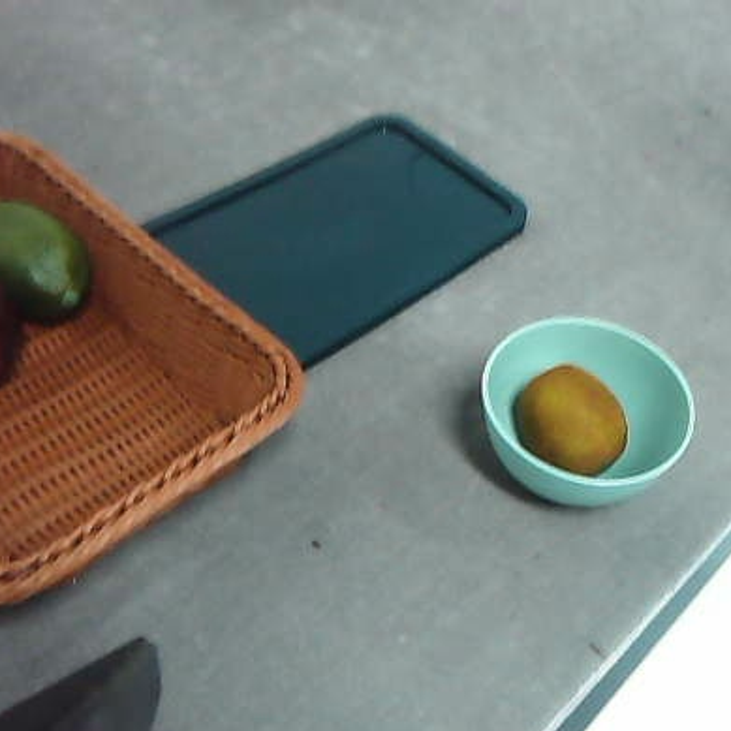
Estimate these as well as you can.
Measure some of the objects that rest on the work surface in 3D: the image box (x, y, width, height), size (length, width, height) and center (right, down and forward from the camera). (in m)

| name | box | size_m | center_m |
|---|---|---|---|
| mint green bowl | [481, 318, 214, 189] | [0.120, 0.115, 0.050] | [0.126, 0.034, 0.487] |

